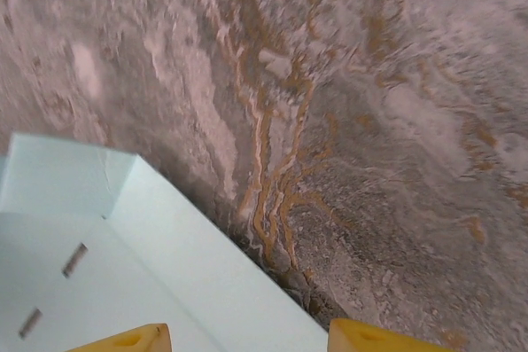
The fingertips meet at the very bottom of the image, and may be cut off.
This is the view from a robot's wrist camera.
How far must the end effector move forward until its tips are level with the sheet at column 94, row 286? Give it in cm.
Still 6.6 cm.
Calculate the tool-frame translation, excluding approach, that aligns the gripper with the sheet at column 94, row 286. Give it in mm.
The gripper should go 75 mm to the left and 35 mm down.
